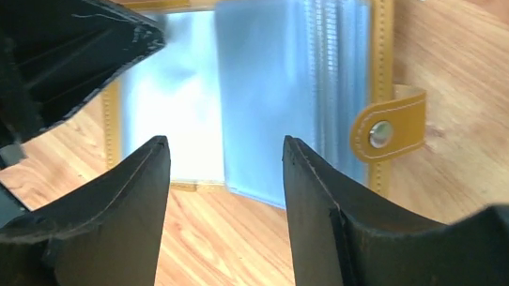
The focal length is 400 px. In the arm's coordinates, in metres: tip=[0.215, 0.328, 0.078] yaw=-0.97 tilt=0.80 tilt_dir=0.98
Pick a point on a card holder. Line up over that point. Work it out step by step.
Card holder: pixel (393, 101)
Going straight down, the gripper lands at: (246, 125)
Offset right in the image ~ 0.063 m
Offset up in the image ~ 0.015 m
Image right, in the arm's axes = (cos(yaw), sin(yaw)) = (cos(-0.97), sin(-0.97)) = (0.565, -0.825)
Image up, in the arm's axes = (-sin(yaw), cos(yaw)) = (0.825, 0.565)
Move = offset right * image right + offset up * image up = 0.063 * (0.565, -0.825) + 0.015 * (0.825, 0.565) = (0.048, -0.044) m
Goal = tip + move = (0.215, 0.328) + (0.048, -0.044) = (0.263, 0.284) m
Length of the move = sqrt(0.048**2 + (-0.044)**2) = 0.065 m
Lined up before moving (within 0.02 m)? 0.065 >= 0.02, so no
